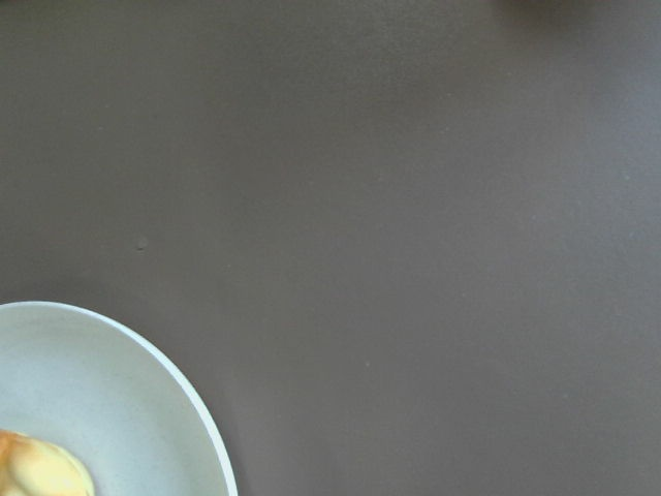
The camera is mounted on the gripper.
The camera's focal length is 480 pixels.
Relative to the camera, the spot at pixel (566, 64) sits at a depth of 21.3 centimeters.
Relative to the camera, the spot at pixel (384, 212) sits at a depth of 22.3 centimeters.
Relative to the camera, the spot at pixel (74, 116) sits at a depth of 25.7 centimeters.
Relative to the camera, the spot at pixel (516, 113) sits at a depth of 21.5 centimeters.
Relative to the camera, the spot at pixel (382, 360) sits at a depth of 21.8 centimeters.
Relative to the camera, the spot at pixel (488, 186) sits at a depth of 21.5 centimeters.
